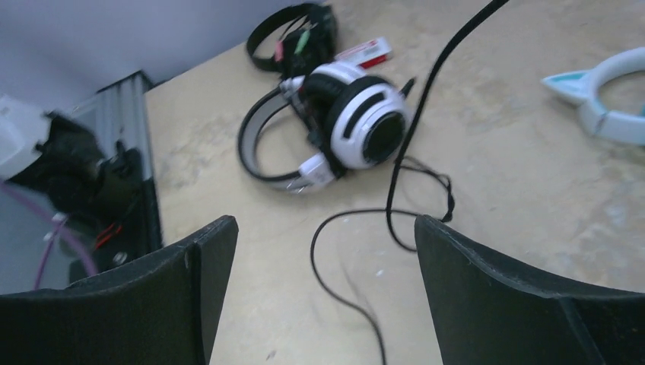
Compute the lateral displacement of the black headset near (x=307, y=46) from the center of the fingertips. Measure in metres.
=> I'd say 0.028 m left.
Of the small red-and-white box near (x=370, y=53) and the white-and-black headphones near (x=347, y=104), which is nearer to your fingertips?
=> My pick is the white-and-black headphones.
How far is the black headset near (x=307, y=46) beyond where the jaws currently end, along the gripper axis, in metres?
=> Estimated 0.359 m.
